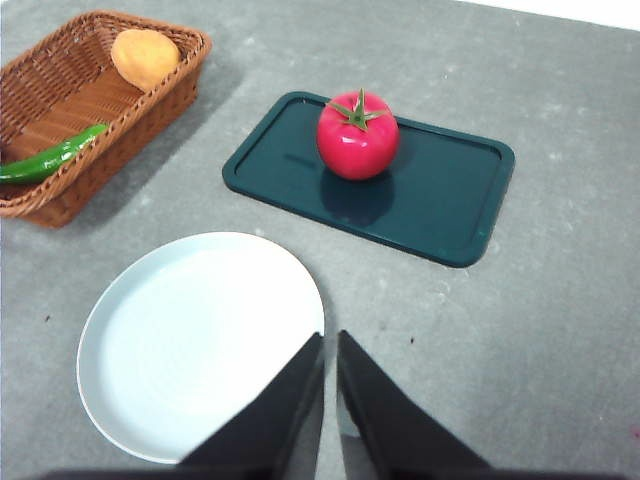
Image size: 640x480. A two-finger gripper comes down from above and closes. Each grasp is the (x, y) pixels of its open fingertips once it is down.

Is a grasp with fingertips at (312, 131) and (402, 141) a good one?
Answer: Yes

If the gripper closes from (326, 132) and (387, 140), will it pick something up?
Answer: No

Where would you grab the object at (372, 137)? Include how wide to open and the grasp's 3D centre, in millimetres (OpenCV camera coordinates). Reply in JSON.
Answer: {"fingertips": [[309, 135], [406, 133]], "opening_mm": 90, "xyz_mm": [28, -97, 421]}

